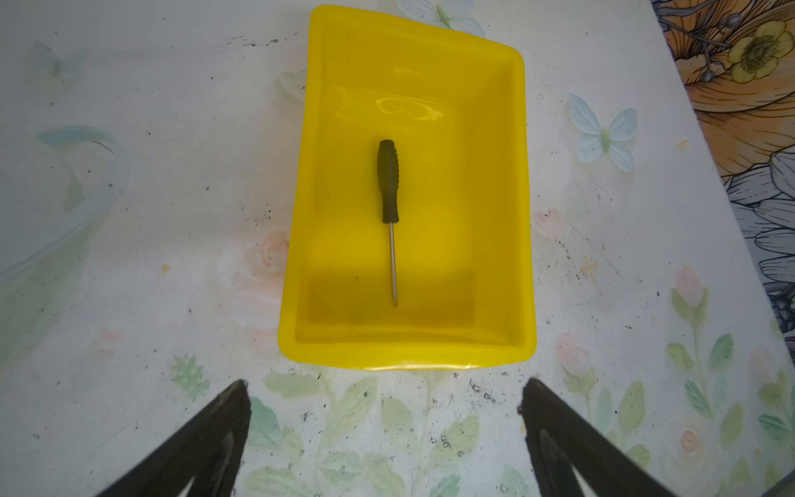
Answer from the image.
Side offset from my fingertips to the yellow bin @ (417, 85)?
Close to 3.2 cm to the right.
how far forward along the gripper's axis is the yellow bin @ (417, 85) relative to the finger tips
24.4 cm more.
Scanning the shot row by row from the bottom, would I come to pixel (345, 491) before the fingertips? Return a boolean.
True.
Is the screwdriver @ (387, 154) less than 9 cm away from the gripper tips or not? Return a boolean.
False
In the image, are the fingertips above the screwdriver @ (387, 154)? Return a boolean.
False.
